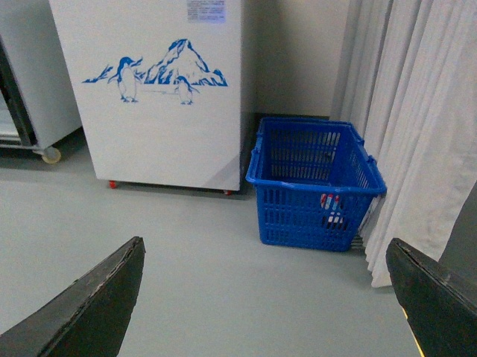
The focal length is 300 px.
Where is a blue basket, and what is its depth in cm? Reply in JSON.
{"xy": [314, 175], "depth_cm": 109.8}
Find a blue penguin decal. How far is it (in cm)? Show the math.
Position in the image: (127, 78)
Edge pixels: (122, 100), (127, 56)
Size in the image = sqrt((127 - 122)**2 + (100 - 56)**2) = 44 px
Physical size ~ 12.6 cm
Depth = focal length * physical size / size in the image = 300 * 12.6 / 44 = 85.9 cm
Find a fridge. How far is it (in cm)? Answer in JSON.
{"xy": [161, 70], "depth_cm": 81.5}
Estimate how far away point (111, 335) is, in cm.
8.1
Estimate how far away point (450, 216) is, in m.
0.597
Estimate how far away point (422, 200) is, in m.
0.593
